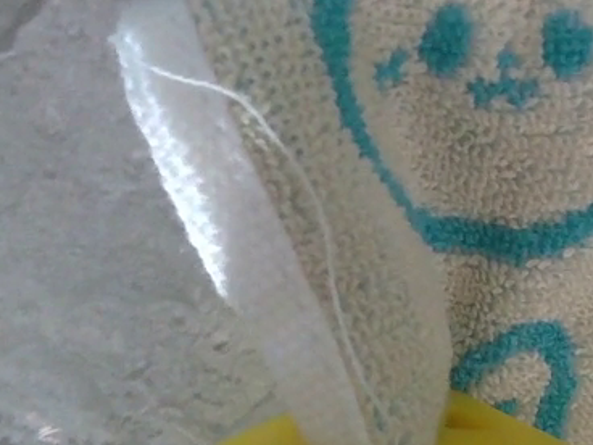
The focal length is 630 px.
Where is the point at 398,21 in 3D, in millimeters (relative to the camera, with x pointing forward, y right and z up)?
(75, 12, 24)

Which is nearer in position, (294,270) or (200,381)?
(294,270)

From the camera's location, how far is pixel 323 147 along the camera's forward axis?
0.069 meters

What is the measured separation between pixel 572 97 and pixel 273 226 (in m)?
0.044

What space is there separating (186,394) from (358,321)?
0.038 m

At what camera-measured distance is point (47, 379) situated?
0.094m

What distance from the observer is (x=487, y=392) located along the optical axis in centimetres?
8.7

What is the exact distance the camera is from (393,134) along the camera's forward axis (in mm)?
75

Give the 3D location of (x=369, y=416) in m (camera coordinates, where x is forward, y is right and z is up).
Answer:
(0.068, 0.008, -0.021)

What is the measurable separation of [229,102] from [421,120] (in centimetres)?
2.4

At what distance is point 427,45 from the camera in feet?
0.251

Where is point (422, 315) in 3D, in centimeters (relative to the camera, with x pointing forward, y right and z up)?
(7.1, 1.4, -1.0)

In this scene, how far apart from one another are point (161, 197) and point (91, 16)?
2.5 cm

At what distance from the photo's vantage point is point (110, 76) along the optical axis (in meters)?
0.087

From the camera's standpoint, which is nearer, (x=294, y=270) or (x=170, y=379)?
(x=294, y=270)

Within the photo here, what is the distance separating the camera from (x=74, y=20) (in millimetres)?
86

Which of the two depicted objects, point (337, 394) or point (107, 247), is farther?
point (107, 247)

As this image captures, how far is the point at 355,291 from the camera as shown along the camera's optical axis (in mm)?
68

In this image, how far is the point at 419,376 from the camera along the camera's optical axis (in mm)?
70

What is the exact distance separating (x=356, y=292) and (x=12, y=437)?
5.8 cm

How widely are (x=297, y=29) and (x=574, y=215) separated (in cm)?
4.5
